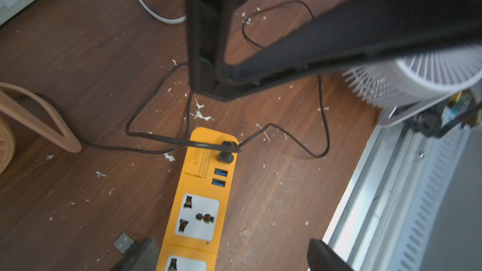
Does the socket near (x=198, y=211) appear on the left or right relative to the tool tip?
Left, that's it.
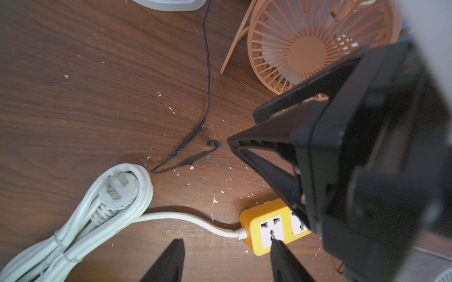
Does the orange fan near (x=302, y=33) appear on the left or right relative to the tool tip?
Right, that's it.
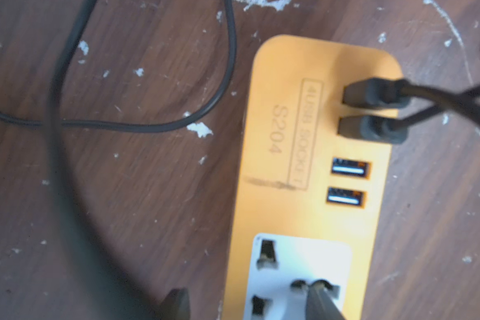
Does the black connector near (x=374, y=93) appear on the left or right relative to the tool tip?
Right, that's it.
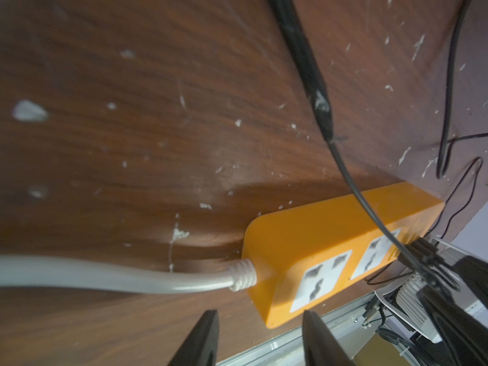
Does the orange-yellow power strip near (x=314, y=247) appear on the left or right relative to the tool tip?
Right, that's it.
